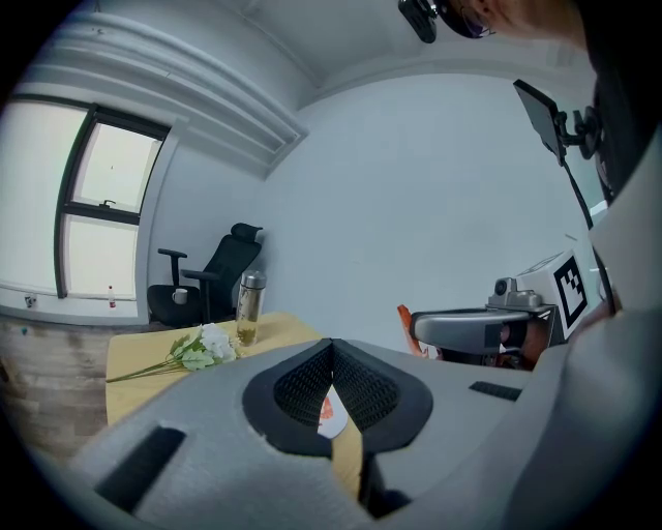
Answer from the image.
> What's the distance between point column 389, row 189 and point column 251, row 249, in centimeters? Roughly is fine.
109 cm
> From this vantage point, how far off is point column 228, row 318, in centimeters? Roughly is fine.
104 cm
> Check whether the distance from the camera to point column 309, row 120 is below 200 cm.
yep
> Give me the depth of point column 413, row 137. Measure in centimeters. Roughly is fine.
71 cm
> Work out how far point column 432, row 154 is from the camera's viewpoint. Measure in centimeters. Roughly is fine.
65 cm
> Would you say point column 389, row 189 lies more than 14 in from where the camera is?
yep
